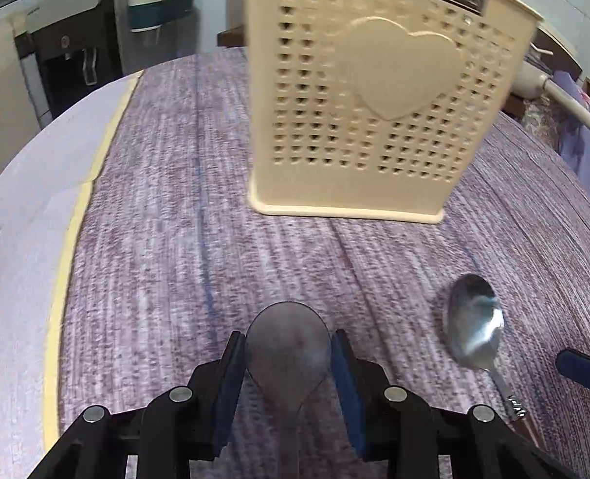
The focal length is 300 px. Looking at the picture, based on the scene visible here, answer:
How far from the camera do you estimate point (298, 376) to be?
0.110 metres

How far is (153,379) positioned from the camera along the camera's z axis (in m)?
0.108

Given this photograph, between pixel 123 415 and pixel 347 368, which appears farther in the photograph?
pixel 347 368

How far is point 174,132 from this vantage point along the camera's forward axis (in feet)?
0.776

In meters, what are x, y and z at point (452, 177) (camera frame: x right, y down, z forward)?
(0.095, -0.039, 0.159)

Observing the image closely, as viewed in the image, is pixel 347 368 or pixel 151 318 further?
pixel 151 318

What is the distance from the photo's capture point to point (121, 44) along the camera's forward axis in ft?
1.593

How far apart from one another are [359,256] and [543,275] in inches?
6.03

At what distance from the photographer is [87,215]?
167 mm

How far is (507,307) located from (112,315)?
22.4 centimetres

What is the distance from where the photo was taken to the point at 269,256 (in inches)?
6.20

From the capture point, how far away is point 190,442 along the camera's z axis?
2.32 inches

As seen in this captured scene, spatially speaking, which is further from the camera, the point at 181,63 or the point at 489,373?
the point at 181,63

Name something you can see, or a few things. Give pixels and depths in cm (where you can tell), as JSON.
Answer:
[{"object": "dull grey spoon", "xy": [288, 345], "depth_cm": 11.3}, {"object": "water dispenser", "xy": [84, 58]}, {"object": "cream perforated utensil holder", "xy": [381, 97], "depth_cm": 12.1}]

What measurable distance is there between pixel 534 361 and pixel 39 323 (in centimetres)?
28.4

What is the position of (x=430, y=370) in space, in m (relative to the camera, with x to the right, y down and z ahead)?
(0.065, 0.061, 0.121)

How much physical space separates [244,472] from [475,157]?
31.8 centimetres

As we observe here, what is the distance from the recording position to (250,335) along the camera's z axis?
11.7cm
